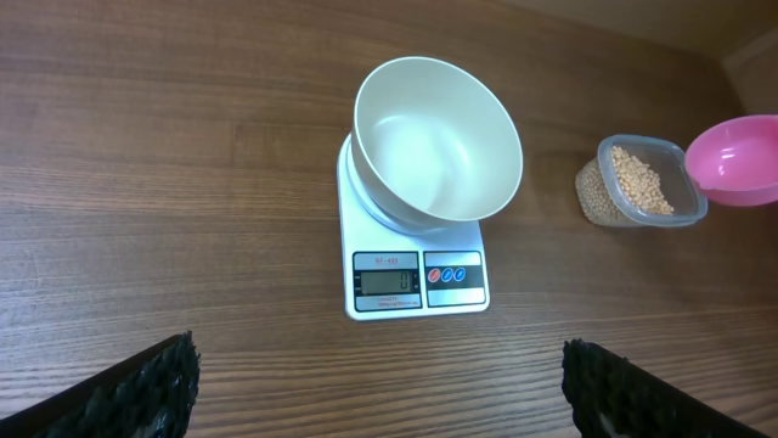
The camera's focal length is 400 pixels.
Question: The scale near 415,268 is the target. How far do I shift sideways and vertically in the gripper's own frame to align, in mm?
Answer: Right: 24 millimetres / down: 140 millimetres.

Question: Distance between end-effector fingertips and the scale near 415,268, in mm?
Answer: 292 millimetres.

